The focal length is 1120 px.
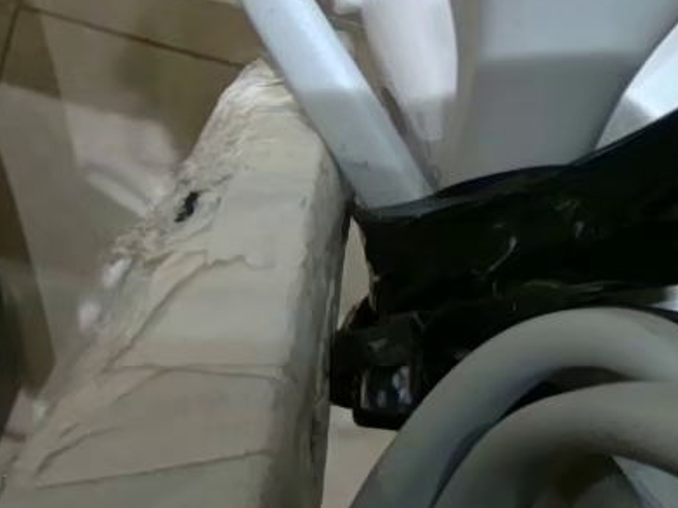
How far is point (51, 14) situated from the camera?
85.6 centimetres

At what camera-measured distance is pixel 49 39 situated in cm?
85.9

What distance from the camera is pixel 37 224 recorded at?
882 mm

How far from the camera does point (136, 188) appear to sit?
0.878 m
